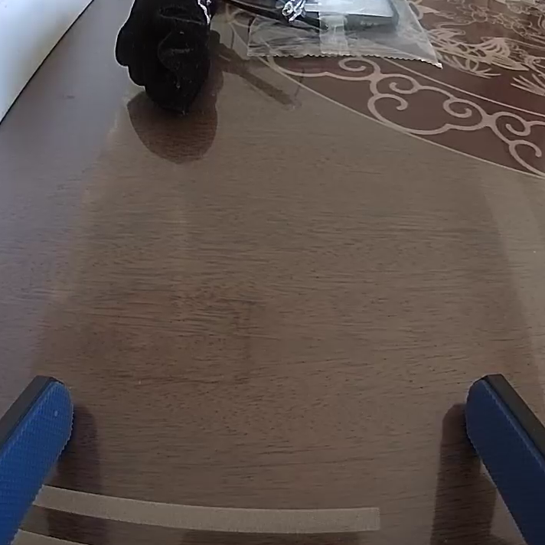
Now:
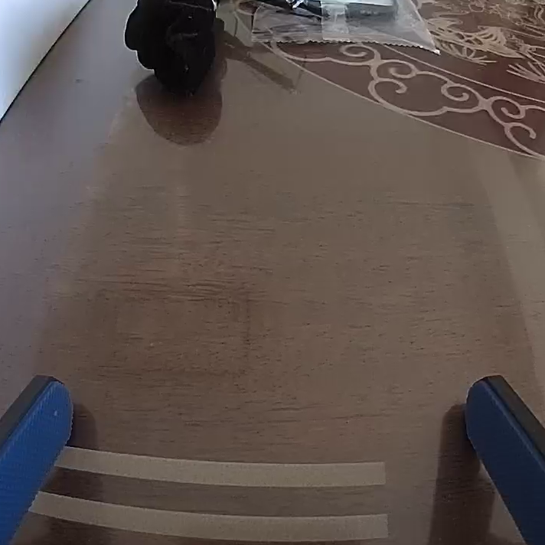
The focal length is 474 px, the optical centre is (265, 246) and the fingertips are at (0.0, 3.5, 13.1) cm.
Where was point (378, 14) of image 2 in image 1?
[378, 25]
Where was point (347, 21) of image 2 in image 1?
[346, 33]
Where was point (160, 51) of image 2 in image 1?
[152, 67]
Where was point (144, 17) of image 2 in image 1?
[135, 31]
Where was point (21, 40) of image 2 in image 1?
[12, 54]
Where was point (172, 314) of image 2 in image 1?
[163, 349]
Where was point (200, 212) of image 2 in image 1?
[194, 238]
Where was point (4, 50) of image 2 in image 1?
out of view
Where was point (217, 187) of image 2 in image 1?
[210, 210]
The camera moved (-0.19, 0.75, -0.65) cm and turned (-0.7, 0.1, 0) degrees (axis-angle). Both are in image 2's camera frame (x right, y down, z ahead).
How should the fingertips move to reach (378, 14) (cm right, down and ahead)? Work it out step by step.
In image 1: (378, 25)
Lens distortion: too large to triangulate
Depth ≈ 25.0 cm
Right of the camera ≈ 6.7 cm
Down from the camera ≈ -13.7 cm
From the fingertips = (right, down, depth) − fingertips = (6.7, -13.7, 25.0) − (0.0, 3.5, 13.1) = (6.7, -17.2, 11.9) cm
Would closing now pinch that exact spot? no
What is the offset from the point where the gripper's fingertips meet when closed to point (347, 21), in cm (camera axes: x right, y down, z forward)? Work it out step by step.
In image 1: (346, 33)
Lens distortion: too large to triangulate
Depth ≈ 23.9 cm
Right of the camera ≈ 4.6 cm
Down from the camera ≈ -12.5 cm
From the fingertips = (right, down, depth) − fingertips = (4.6, -12.5, 23.9) − (0.0, 3.5, 13.1) = (4.6, -16.0, 10.8) cm
Would closing now pinch that exact spot? no
